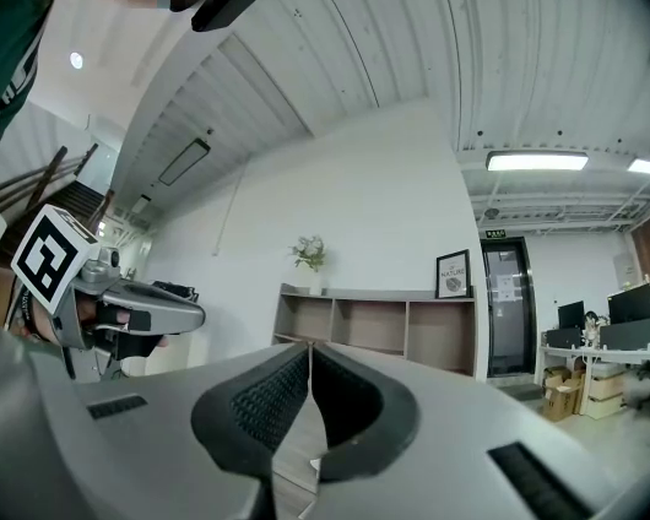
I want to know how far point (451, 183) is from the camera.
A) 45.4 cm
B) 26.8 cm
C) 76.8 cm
C) 76.8 cm
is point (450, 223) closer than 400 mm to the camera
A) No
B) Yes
A) No
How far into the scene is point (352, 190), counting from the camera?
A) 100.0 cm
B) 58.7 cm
A) 100.0 cm
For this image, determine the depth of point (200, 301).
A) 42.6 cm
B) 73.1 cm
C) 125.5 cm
C) 125.5 cm
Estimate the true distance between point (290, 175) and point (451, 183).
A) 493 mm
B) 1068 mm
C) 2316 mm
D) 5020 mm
B) 1068 mm
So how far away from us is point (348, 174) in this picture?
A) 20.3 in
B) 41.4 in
B) 41.4 in
